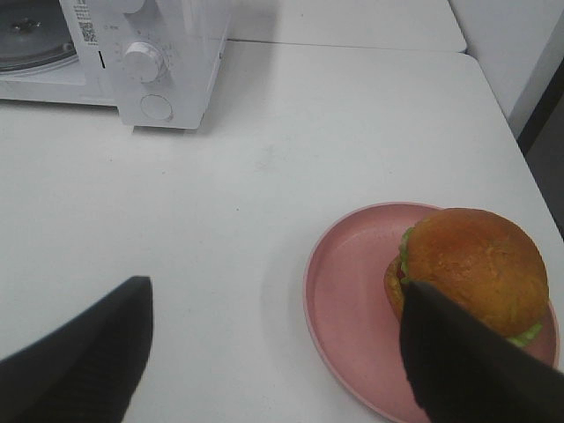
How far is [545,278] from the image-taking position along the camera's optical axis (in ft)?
0.942

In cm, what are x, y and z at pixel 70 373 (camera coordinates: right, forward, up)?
(-3.3, 7.0, -2.8)

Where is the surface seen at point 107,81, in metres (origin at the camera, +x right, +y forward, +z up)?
(-0.190, 0.483, 0.124)

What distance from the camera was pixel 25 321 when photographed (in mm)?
372

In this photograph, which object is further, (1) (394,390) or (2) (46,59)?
(2) (46,59)

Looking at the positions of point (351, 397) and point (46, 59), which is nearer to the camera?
point (351, 397)

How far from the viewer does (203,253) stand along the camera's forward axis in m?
0.415

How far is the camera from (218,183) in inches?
18.81

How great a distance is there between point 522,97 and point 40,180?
1.870 ft

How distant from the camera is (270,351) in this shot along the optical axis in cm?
35.1

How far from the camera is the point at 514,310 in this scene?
0.907 feet

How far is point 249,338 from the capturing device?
1.174 ft

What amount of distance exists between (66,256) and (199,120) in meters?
0.206

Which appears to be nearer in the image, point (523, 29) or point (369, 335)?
point (369, 335)

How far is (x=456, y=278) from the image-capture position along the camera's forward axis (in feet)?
0.969

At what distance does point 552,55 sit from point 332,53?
285 mm

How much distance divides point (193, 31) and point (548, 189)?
1.529 ft

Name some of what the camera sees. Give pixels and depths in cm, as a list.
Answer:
- pink plate [352,299]: 37.3 cm
